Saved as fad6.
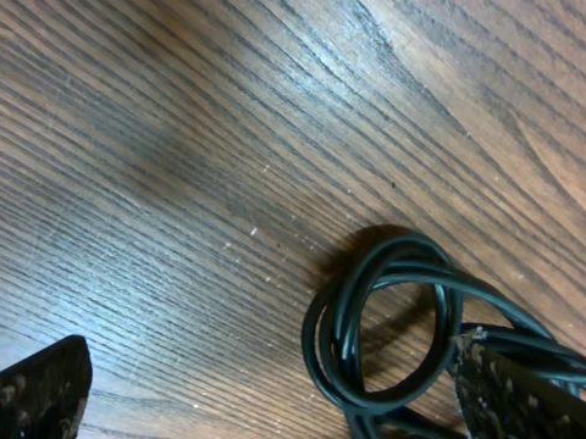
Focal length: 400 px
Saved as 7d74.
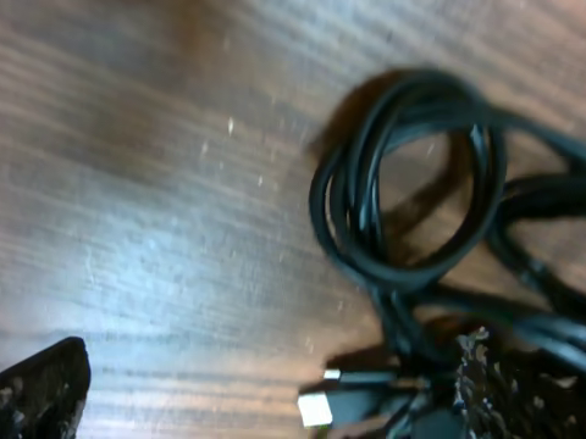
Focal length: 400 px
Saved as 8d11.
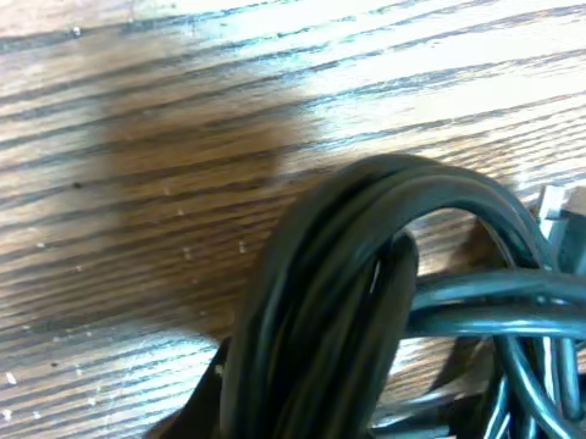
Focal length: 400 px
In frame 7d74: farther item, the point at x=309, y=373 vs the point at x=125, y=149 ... The point at x=309, y=373.
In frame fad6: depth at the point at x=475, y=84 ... 5.3 in.
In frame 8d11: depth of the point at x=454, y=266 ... 4.2 in.
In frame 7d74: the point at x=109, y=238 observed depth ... 5.0 in.
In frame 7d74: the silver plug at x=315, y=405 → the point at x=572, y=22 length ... 6.6 in.
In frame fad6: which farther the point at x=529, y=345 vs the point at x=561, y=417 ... The point at x=529, y=345.
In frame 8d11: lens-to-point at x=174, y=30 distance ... 3.1 in.
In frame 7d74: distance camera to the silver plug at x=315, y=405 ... 6.8 in.
